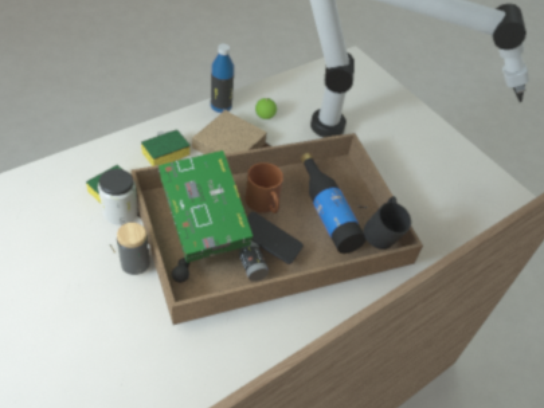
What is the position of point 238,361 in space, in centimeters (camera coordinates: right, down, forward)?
(-7.0, 33.0, 126.8)

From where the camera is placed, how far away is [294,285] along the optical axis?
4.462ft

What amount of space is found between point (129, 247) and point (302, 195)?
49.0cm

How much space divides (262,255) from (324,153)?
381 mm

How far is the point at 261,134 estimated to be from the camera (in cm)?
167.5

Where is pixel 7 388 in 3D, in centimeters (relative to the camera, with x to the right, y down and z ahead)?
(-50.6, 35.4, 118.9)

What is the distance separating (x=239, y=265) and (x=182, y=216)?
0.182m

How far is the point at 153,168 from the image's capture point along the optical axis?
1.504 m

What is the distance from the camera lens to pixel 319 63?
1982mm

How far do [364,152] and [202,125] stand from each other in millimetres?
460

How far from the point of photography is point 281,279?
132.4cm

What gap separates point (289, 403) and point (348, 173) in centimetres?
68.1

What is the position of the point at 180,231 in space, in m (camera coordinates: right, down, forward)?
(-0.197, 0.060, 1.342)

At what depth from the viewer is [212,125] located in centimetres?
167.9

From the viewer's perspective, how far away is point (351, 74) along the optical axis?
159.2 centimetres

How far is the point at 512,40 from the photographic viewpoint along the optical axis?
1472mm

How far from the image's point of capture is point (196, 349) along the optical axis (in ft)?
4.193
